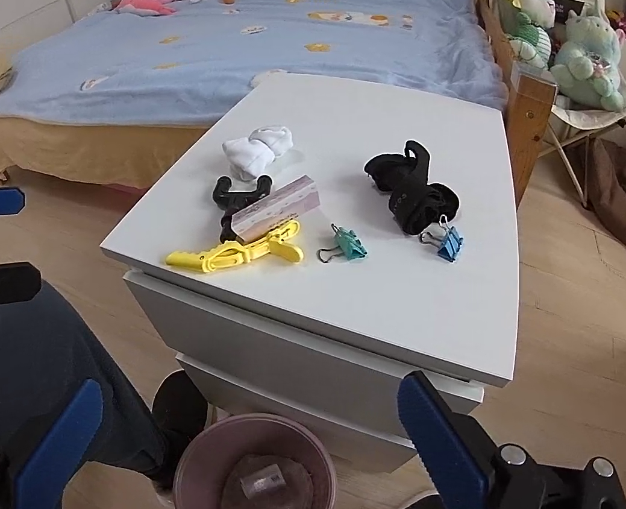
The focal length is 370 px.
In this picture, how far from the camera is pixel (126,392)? 32.4 cm
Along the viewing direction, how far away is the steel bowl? not in view
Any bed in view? yes
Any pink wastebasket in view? yes
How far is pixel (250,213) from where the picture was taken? 27.6 cm
